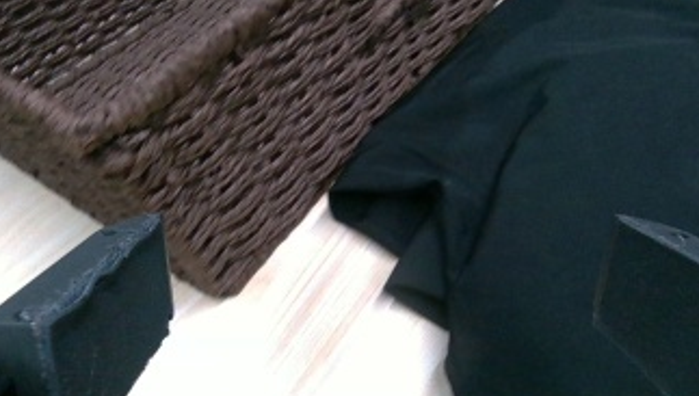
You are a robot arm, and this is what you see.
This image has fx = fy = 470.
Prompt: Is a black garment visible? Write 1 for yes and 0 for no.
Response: 1

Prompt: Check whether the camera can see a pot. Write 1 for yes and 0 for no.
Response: 0

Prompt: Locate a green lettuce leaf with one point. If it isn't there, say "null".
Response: null

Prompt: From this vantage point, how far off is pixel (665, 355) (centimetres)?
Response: 7.9cm

